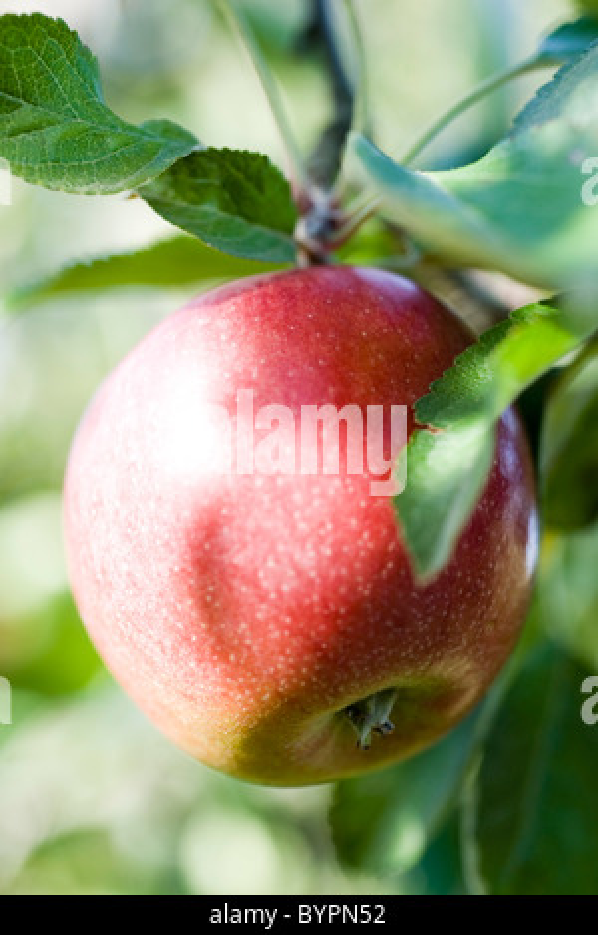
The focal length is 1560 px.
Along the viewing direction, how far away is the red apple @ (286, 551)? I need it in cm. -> I'd say 21.9 centimeters.
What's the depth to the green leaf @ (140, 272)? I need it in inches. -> 11.4 inches.
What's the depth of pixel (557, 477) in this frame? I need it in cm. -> That's 28.9 centimeters.
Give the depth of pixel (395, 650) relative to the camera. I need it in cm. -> Looks like 22.5 centimeters.
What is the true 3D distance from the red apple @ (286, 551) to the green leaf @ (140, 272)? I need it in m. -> That's roughly 0.091 meters.
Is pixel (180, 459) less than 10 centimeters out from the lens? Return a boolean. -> False
